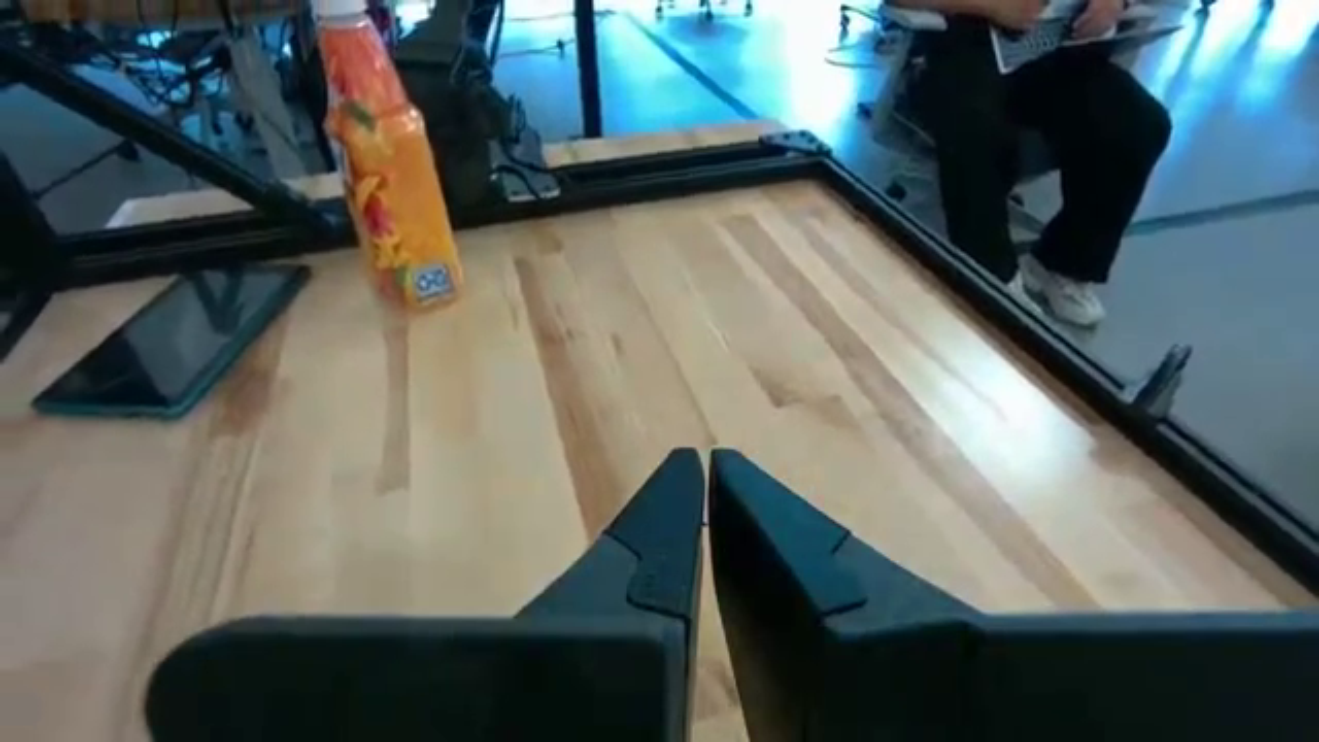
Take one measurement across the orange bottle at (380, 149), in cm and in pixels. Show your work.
Physical size ≈ 6.4 cm
Opposite edges: (340, 161), (427, 137)
Size in the image = √((427 − 340)² + (161 − 137)²) = 90 px
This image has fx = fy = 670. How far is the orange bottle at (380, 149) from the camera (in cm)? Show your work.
Depth = focal length × physical size / size in the image = 670 × 6.4 / 90 = 47.6 cm
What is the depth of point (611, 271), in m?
0.583
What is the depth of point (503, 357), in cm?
49.0
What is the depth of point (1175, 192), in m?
2.338
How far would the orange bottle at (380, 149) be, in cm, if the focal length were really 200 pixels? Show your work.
Depth = focal length × physical size / size in the image = 200 × 6.4 / 90 = 14.2 cm
